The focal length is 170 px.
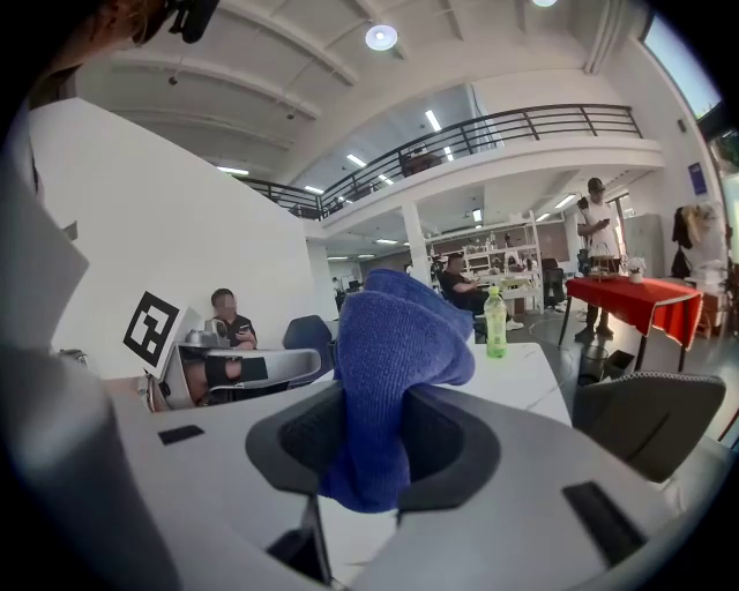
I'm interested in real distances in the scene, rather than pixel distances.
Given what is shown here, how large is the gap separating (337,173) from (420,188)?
4.83 metres

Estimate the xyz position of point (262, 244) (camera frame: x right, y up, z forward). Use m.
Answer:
(-1.252, 0.582, 1.731)

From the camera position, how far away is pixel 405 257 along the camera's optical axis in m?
7.51

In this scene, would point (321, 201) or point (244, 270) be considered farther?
point (321, 201)

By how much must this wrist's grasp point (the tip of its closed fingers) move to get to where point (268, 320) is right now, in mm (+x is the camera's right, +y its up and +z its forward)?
(-1128, -213, 1599)

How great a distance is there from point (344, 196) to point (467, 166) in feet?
10.44

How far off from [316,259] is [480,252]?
467.9 cm

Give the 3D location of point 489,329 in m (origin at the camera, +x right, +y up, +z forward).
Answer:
(0.356, -0.105, 0.478)

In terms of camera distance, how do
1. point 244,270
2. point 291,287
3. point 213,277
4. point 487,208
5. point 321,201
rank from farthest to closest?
point 321,201 → point 487,208 → point 291,287 → point 244,270 → point 213,277

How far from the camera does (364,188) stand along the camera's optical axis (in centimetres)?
391.9

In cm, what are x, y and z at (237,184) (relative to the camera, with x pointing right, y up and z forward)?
(-153.7, 126.0, 146.6)

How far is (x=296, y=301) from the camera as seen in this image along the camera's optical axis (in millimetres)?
2043

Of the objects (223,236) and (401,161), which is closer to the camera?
(223,236)

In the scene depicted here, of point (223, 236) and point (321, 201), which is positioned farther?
point (321, 201)

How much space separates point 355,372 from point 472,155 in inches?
141.09

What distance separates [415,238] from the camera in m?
3.15

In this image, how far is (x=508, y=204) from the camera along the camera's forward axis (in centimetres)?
358.7

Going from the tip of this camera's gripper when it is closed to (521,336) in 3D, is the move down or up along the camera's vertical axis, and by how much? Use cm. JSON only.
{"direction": "down", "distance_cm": 45.8}

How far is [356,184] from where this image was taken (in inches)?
152.53

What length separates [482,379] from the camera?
40.1 cm

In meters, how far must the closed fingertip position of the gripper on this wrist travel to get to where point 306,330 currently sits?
1.51

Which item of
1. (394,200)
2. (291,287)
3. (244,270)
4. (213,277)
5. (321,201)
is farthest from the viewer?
(321,201)

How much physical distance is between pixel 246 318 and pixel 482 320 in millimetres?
3008

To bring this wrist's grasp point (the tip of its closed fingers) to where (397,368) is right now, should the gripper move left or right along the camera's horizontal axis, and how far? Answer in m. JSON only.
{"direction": "right", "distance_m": 0.019}

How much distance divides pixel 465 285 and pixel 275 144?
6992mm

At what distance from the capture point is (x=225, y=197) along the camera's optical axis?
136.5 cm

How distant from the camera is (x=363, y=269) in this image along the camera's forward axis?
8310 millimetres
